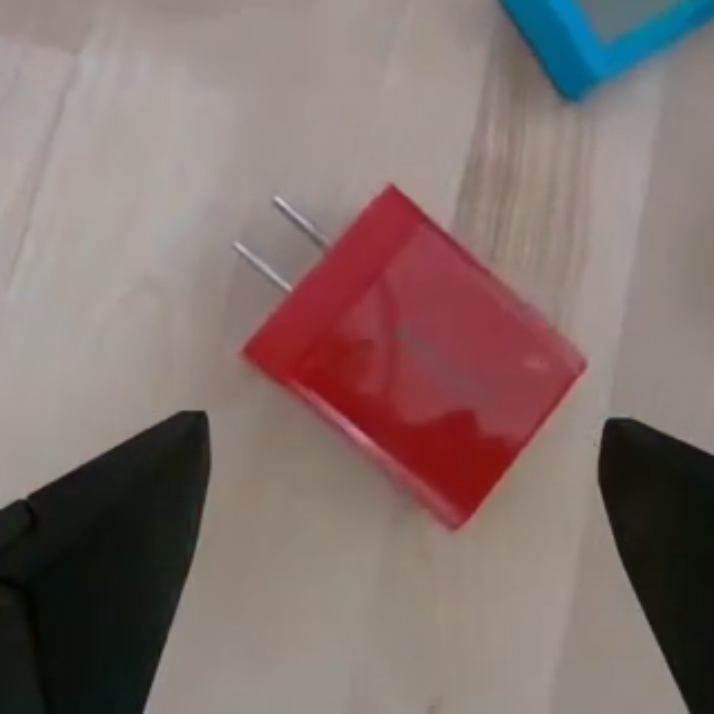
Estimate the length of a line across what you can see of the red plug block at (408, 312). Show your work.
Physical span ≈ 4.4 cm
Edge pixels: (323, 416), (464, 246)
Apparent span = √((464 − 323)² + (416 − 246)²) = 221 px
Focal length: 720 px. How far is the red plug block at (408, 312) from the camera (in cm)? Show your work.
Distance = focal length × physical span / apparent span = 720 × 4.4 / 221 = 14.3 cm
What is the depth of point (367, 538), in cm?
16.3
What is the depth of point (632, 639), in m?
0.170
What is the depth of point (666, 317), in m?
0.180
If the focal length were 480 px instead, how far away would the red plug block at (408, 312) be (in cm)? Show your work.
Distance = focal length × physical span / apparent span = 480 × 4.4 / 221 = 9.6 cm
